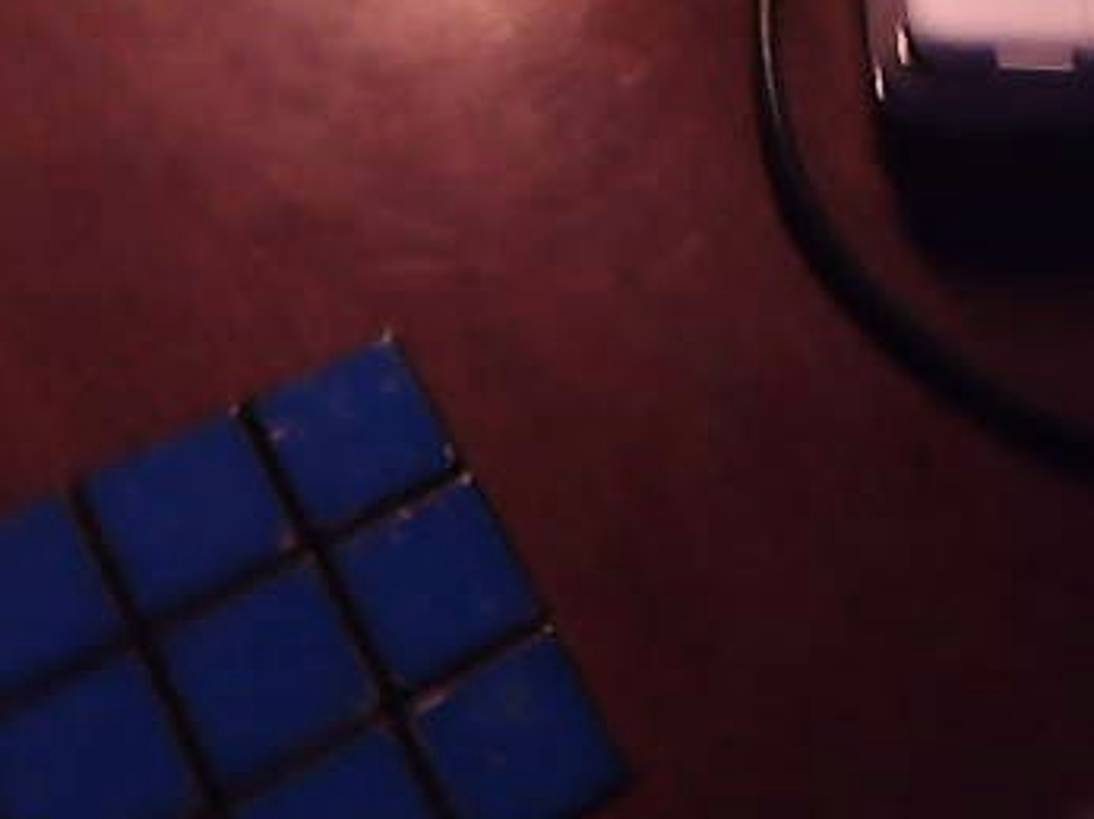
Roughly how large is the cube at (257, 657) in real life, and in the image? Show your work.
Actual size: about 1.6 cm
Edges: (228, 604), (303, 743)
Apparent size = sqrt((303 - 228)^2 + (743 - 604)^2) = 158 px
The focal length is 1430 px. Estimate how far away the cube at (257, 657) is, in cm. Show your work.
Depth = focal length * actual size / apparent size = 1430 * 1.6 / 158 = 14.5 cm
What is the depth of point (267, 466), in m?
0.157
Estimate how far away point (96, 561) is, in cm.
15.1
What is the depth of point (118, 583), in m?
0.150
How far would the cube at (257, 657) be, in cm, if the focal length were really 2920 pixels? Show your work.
Depth = focal length * actual size / apparent size = 2920 * 1.6 / 158 = 29.6 cm
